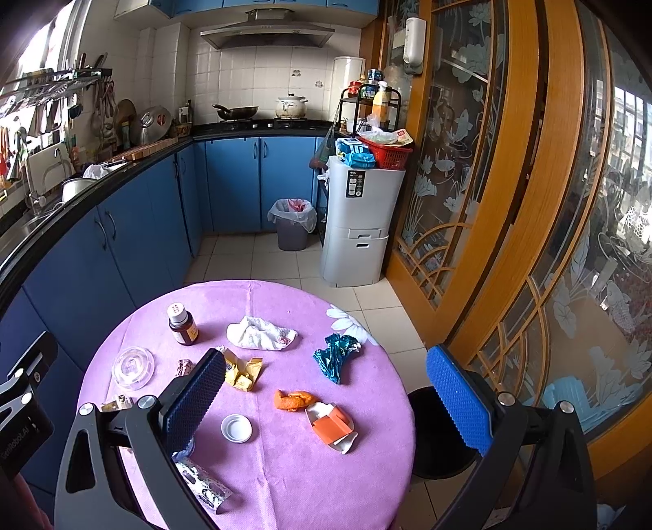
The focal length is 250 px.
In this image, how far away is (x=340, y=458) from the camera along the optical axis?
0.252 metres

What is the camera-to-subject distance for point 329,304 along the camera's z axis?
46.8cm

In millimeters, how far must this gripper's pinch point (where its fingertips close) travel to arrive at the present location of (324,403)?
230

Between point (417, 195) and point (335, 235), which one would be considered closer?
point (417, 195)

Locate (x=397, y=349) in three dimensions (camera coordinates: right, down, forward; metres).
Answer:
(0.334, 0.340, 1.105)

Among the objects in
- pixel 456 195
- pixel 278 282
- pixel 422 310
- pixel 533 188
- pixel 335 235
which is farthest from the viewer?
pixel 278 282

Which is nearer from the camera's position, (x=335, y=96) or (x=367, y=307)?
(x=367, y=307)

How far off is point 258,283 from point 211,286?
0.333 ft

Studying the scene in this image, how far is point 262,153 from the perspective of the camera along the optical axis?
1.446 metres

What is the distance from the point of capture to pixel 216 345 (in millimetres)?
373

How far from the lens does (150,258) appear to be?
87.5 centimetres

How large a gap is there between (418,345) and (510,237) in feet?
2.290

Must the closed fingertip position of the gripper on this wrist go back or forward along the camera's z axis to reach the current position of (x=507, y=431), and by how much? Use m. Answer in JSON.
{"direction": "back", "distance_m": 0.082}

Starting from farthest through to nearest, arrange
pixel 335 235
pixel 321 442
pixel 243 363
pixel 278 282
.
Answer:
pixel 278 282 > pixel 335 235 > pixel 243 363 > pixel 321 442

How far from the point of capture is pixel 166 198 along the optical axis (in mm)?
1003

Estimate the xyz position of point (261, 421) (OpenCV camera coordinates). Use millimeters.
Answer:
(-86, 192, 284)

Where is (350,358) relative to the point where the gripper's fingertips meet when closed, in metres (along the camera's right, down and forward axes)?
(0.037, 0.092, 0.246)

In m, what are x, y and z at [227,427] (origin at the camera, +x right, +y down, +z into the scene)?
(-0.130, 0.198, 0.266)

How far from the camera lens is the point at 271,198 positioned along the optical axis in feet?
5.437

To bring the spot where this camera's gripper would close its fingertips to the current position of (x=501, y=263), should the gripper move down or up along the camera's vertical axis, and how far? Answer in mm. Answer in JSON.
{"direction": "up", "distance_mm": 77}

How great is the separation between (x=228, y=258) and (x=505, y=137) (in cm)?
160.9

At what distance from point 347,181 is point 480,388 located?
1079 millimetres

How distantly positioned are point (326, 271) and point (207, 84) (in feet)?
5.886

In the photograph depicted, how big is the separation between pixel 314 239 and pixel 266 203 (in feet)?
1.449

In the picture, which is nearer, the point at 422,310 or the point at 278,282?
the point at 422,310

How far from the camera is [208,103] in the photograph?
1.505 meters

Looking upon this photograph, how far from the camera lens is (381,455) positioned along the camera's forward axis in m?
0.254
